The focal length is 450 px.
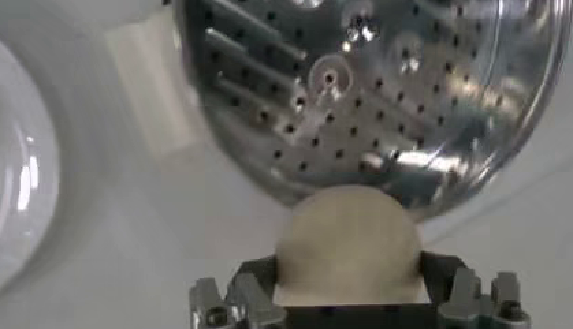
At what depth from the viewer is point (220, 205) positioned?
20.58 inches

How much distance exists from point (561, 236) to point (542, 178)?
0.399ft

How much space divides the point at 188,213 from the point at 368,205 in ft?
1.053

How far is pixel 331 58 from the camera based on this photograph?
1.187ft

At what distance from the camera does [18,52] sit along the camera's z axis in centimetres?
43.5

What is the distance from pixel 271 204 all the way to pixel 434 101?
23.5 cm

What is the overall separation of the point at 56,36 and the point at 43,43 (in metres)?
0.013

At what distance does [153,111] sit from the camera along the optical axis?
0.952 feet

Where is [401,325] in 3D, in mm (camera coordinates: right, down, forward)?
(40, 56, 152)

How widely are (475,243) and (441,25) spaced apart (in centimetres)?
38.4

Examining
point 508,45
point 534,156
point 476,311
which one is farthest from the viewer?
point 534,156

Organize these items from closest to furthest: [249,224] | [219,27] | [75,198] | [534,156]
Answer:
[219,27] → [75,198] → [249,224] → [534,156]

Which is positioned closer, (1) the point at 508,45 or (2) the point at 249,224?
(1) the point at 508,45

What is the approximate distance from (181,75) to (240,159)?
0.062m

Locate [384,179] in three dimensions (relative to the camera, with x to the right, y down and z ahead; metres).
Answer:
(0.085, 0.013, 0.378)

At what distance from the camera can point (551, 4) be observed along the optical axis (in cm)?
33.2

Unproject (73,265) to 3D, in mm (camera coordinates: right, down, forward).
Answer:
(-219, 105, 494)

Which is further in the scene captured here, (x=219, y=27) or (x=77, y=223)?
(x=77, y=223)

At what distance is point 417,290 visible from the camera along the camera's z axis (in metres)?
0.230

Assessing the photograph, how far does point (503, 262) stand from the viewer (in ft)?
2.183

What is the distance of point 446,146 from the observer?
15.37 inches

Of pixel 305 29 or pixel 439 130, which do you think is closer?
pixel 305 29

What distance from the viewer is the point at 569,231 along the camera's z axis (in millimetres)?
694
